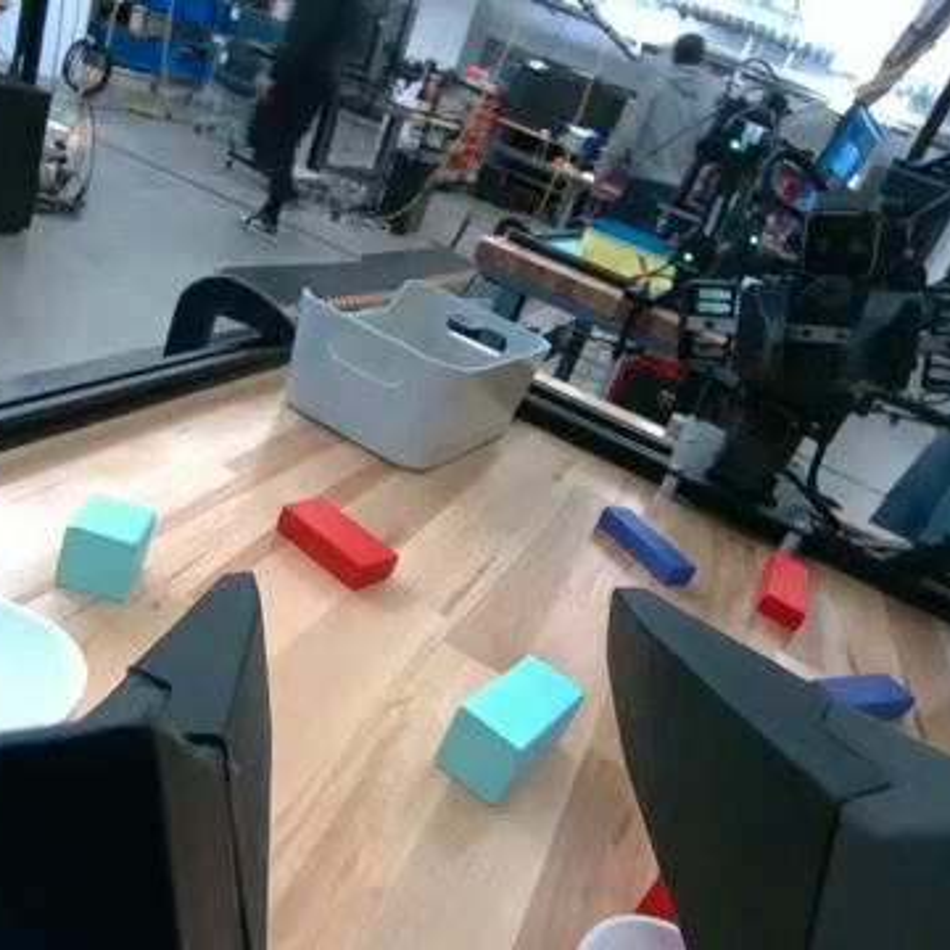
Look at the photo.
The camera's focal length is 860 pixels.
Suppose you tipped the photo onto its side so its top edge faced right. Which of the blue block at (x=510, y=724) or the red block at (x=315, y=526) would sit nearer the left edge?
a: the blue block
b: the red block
a
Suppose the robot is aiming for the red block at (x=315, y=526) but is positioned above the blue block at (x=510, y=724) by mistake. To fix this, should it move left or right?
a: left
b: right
a
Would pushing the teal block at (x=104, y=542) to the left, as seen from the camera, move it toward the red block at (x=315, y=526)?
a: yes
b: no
b
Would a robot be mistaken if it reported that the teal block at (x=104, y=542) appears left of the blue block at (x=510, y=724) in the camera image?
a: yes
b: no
b
